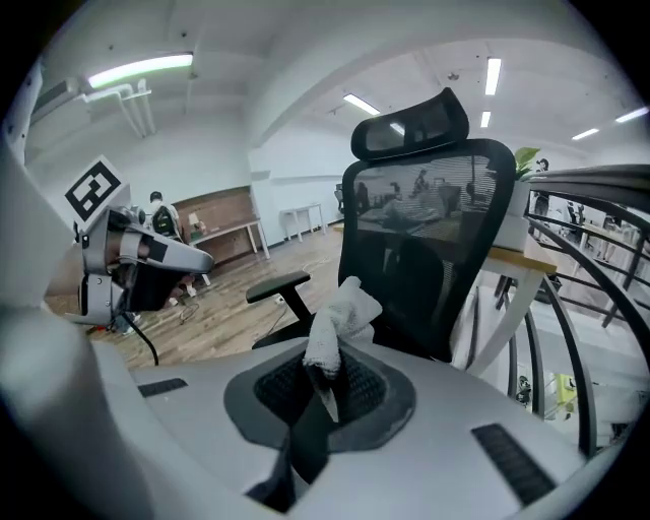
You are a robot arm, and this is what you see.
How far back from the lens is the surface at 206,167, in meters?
2.015 m.
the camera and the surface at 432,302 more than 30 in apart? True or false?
False.
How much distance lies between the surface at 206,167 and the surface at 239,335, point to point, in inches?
111.3 in.
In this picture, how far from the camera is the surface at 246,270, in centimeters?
234.8 cm.
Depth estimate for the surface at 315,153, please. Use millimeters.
3402 mm.
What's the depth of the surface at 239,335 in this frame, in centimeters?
110.6 cm.
